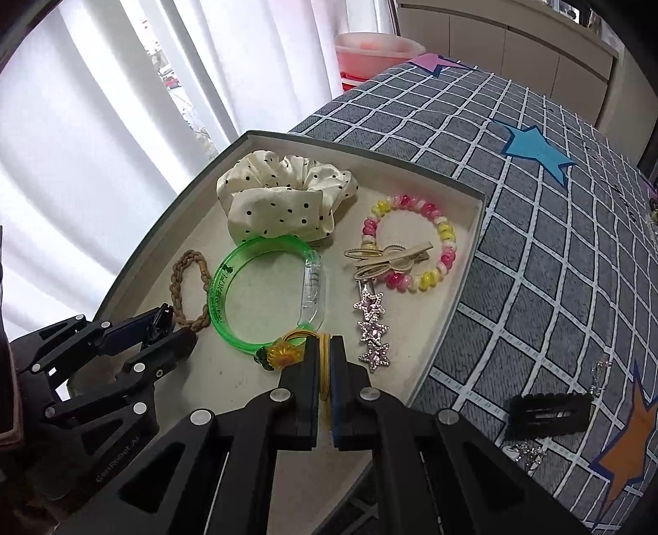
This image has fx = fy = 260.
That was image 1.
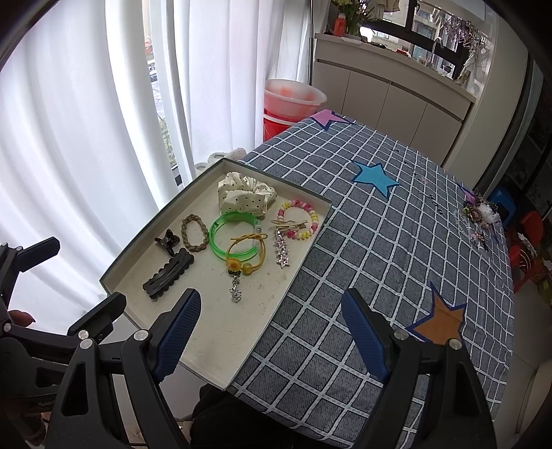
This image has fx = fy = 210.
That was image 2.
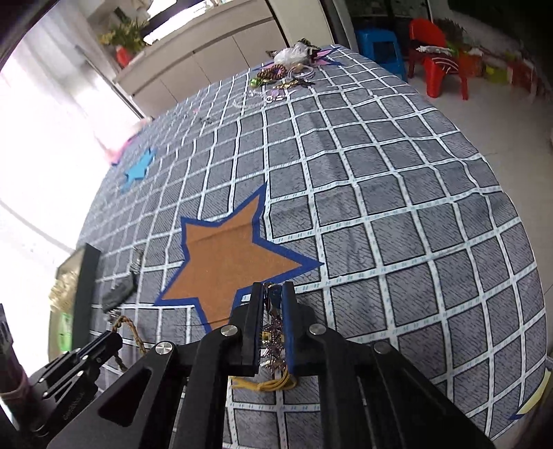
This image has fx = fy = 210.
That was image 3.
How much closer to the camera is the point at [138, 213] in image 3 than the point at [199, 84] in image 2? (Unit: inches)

13.5 inches

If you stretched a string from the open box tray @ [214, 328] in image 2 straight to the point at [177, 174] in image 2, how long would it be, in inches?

approximately 31.6 inches

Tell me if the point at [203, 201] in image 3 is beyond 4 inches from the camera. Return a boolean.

true

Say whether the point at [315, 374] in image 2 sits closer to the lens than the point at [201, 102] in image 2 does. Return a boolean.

true

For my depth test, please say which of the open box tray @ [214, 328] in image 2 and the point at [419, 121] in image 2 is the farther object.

the point at [419, 121] in image 2

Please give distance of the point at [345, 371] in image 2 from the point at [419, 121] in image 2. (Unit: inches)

approximately 61.8 inches

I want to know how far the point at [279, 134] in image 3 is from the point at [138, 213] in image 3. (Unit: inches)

approximately 9.2 inches

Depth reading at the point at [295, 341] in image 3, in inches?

approximately 2.7 inches

